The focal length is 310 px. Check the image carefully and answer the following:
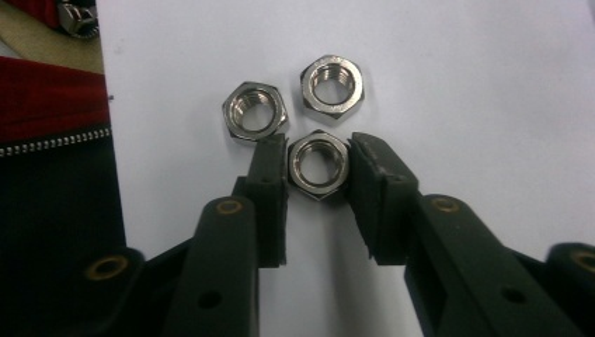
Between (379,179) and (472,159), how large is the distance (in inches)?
2.19

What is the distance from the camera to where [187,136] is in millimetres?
113

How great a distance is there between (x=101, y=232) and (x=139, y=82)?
0.06 metres

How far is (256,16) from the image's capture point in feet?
0.39

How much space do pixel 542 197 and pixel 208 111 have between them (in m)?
0.12

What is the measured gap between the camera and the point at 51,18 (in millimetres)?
165

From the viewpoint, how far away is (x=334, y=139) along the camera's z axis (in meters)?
0.09

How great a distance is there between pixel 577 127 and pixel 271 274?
0.12 m

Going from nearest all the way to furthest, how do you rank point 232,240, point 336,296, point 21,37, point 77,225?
point 232,240
point 336,296
point 77,225
point 21,37

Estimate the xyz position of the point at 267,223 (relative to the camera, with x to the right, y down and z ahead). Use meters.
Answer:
(-0.007, 0.014, 0.076)

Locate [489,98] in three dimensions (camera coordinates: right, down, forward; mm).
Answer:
(71, -25, 111)

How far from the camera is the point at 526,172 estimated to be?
4.22 inches

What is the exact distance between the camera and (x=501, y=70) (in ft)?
0.37

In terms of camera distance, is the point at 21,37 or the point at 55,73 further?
the point at 21,37

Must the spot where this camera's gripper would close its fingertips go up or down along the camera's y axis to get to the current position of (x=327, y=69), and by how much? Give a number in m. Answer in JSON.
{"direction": "up", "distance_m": 0.040}

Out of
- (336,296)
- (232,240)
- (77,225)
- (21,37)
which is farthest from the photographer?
(21,37)

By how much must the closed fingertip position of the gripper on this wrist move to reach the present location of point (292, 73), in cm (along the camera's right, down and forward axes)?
(-1.1, -4.2, 0.3)

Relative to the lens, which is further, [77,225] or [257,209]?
[77,225]

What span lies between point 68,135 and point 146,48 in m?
0.06

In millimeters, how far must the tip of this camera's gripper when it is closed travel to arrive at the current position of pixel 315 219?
13

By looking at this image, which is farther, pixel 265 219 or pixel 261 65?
pixel 261 65

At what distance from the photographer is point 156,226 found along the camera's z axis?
4.26 inches

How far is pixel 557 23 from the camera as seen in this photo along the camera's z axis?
0.377 ft

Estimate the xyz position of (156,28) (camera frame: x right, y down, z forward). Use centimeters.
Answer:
(-5.6, -5.5, 12.0)

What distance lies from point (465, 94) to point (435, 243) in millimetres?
74

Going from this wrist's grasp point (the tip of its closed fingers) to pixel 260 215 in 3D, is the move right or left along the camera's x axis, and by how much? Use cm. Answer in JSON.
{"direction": "left", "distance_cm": 1.8}

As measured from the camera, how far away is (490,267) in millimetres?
54
